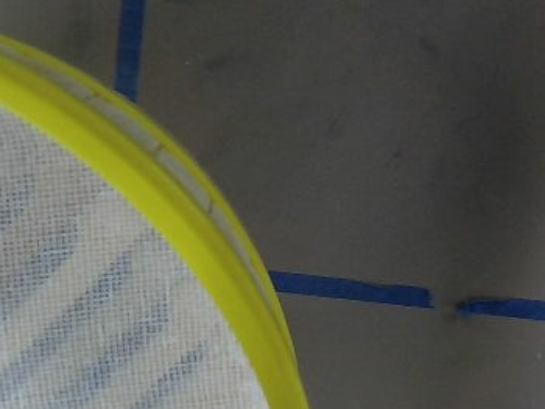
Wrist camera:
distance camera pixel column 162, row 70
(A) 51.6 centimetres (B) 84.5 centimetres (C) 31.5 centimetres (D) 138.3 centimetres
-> C
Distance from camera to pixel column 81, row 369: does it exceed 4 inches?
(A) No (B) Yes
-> B
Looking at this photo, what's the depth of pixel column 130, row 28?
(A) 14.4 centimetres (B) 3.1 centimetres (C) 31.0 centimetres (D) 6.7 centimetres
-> C
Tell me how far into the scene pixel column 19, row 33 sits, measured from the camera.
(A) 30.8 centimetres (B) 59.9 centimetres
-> A
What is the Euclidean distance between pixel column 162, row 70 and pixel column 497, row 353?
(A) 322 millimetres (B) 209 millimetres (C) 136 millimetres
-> B
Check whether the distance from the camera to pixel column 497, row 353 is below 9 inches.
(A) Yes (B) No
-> B
